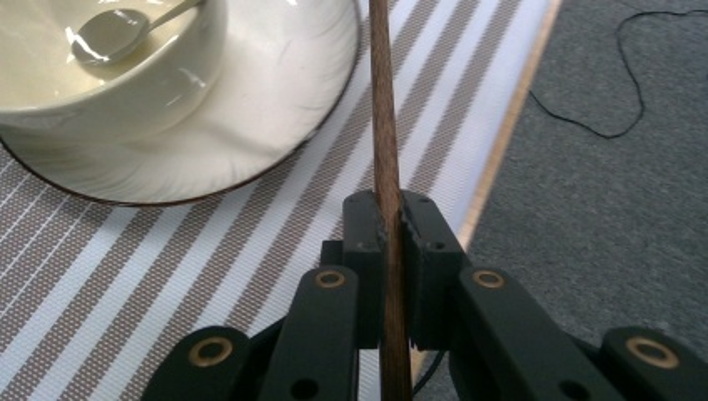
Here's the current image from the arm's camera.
the surface at column 515, row 17 further from lens than the surface at column 27, row 176
=> Yes.
how far away is the surface at column 486, row 236 from the camera in this shot
[inches]
=> 33.2 inches.
Which of these is closer to the viewer: the surface at column 134, row 331 or the surface at column 665, row 303?
=> The surface at column 134, row 331.
